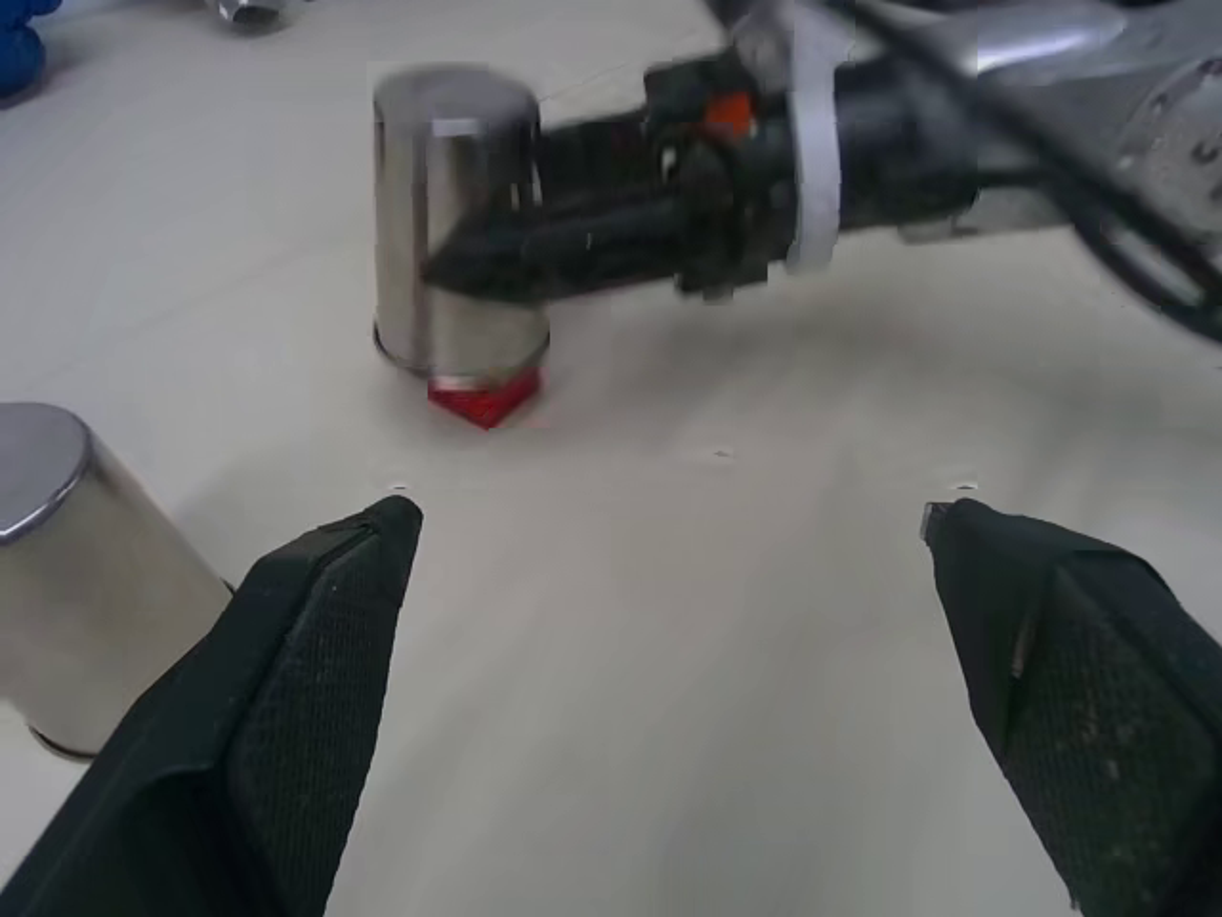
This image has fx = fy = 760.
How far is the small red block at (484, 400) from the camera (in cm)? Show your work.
Physical size ≈ 3.7 cm
Edge pixels: (441, 406), (537, 393)
Size in the image = √((537 - 441)² + (406 - 393)²) = 97 px
Distance from the camera = focal length × physical size / size in the image = 760 × 3.7 / 97 = 29.0 cm
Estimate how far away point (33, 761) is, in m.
0.194
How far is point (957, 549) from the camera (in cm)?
9.2
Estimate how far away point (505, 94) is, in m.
0.223
